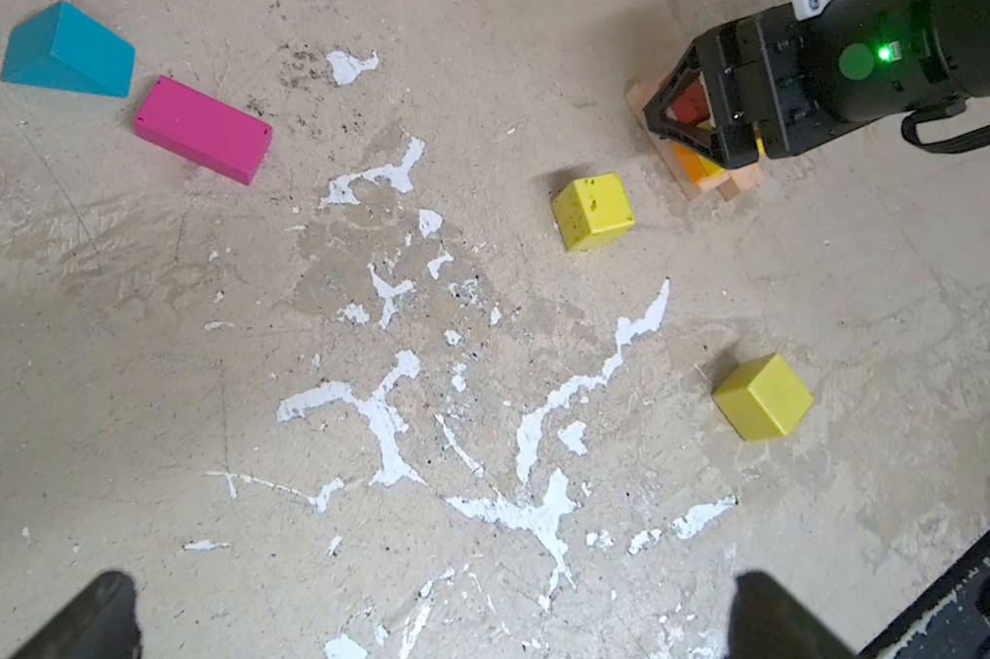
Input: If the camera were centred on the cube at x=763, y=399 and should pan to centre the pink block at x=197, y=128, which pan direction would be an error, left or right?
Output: Right
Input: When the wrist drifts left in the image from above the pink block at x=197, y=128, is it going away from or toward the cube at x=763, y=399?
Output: Away from
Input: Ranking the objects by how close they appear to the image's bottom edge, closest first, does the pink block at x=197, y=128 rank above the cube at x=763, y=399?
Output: No
